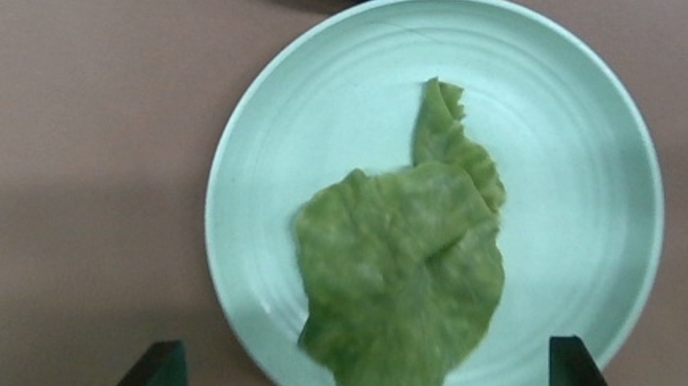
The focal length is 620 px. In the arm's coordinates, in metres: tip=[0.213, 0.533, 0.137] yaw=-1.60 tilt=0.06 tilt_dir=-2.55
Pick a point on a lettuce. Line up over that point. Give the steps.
Lettuce: pixel (404, 272)
Spot straight below the gripper: (375, 221)
Error right in the picture ~ 0.013 m
Error up in the picture ~ -0.022 m
Picture right, in the arm's axes = (cos(yaw), sin(yaw)) = (cos(-1.60), sin(-1.60)) = (-0.029, -1.000)
Picture up, in the arm's axes = (-sin(yaw), cos(yaw)) = (1.000, -0.029)
Move = error right * picture right + error up * picture up = 0.013 * (-0.029, -1.000) + (-0.022) * (1.000, -0.029) = (-0.022, -0.012) m
Goal = tip + move = (0.213, 0.533) + (-0.022, -0.012) = (0.191, 0.521) m
Distance to move = sqrt((-0.022)**2 + (-0.012)**2) = 0.025 m
Lined up before moving (within 0.02 m)? 0.025 >= 0.02, so no
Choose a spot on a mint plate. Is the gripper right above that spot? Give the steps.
Mint plate: pixel (583, 153)
Spot straight below the gripper: (375, 221)
Error right in the picture ~ 0.094 m
Error up in the picture ~ 0.026 m
Picture right, in the arm's axes = (cos(yaw), sin(yaw)) = (cos(-1.60), sin(-1.60)) = (-0.029, -1.000)
Picture up, in the arm's axes = (-sin(yaw), cos(yaw)) = (1.000, -0.029)
Move = error right * picture right + error up * picture up = 0.094 * (-0.029, -1.000) + 0.026 * (1.000, -0.029) = (0.023, -0.095) m
Goal = tip + move = (0.213, 0.533) + (0.023, -0.095) = (0.236, 0.438) m
Distance to move = sqrt(0.023**2 + (-0.095)**2) = 0.098 m
Lined up (within 0.02 m)? 0.098 >= 0.02, so no
